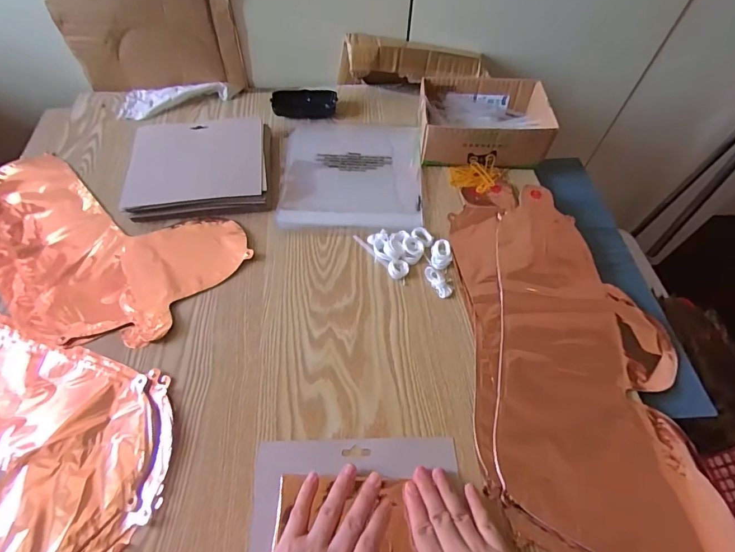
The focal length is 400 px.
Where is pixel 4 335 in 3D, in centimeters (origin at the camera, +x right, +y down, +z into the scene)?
(-43.3, 7.1, 45.3)

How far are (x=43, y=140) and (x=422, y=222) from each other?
2.162 ft

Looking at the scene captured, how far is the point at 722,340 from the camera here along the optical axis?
2.343ft

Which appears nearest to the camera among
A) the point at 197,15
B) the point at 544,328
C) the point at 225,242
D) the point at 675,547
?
the point at 675,547

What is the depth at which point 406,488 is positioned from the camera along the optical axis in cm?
38.2

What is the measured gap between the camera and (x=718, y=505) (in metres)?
0.395

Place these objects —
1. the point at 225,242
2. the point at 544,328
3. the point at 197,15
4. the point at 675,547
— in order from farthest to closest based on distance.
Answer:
the point at 197,15, the point at 225,242, the point at 544,328, the point at 675,547

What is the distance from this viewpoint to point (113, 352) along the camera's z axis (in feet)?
1.482

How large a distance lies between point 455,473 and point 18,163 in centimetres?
78.1

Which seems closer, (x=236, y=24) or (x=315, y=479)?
(x=315, y=479)

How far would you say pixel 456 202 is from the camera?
1.881 feet

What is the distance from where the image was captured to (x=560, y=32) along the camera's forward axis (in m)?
0.784

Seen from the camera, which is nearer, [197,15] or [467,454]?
[467,454]

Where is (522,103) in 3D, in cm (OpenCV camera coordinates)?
(24.9, -28.0, 65.8)

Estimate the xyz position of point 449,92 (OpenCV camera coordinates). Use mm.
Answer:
(131, -299, 652)

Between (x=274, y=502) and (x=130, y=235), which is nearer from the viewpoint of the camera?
(x=274, y=502)

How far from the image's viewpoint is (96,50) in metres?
0.649

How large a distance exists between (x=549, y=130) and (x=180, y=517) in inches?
25.28

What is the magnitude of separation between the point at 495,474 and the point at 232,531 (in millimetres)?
249

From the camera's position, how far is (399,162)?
61.9cm

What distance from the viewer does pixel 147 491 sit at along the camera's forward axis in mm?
372

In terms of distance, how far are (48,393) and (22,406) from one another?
2.5 cm

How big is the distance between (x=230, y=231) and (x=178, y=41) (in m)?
0.394
